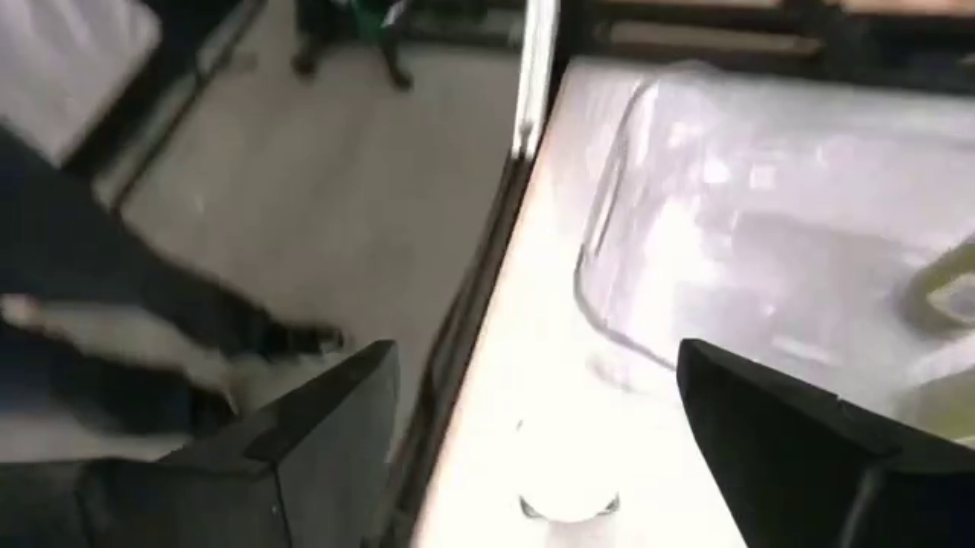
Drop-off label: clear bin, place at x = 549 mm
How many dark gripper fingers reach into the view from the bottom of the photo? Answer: Two
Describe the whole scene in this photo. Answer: A blurry, tilted view from a gripper looks down on a bright white work surface with a clear plastic bin on it, and yellowish-green objects at the right edge. To the left, beyond the table's edge, is a grey floor where a person's dark-clothed legs and shoes can be seen. Part of a wheeled base shows near the top.
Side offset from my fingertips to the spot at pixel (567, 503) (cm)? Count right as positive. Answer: 3.1
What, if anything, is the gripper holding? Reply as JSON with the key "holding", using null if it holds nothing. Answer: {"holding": null}
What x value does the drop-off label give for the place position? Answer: The label gives an x value of 549 mm.
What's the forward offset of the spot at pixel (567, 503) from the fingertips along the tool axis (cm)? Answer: 12.6
